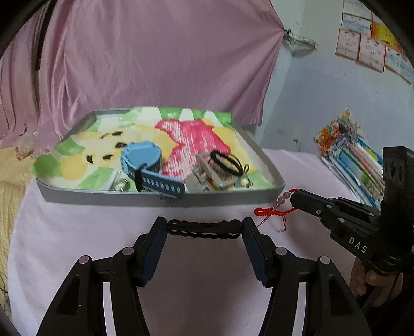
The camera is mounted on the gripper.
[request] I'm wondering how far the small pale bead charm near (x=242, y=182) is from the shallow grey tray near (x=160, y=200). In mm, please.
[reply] 118 mm
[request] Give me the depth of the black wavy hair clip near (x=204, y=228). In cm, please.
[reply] 12 cm
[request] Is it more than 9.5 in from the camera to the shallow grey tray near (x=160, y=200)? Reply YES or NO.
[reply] NO
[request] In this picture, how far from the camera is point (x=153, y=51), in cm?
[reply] 63 cm
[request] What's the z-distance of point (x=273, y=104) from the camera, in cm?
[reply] 122 cm
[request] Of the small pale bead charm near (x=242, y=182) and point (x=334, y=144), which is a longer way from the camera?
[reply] point (x=334, y=144)
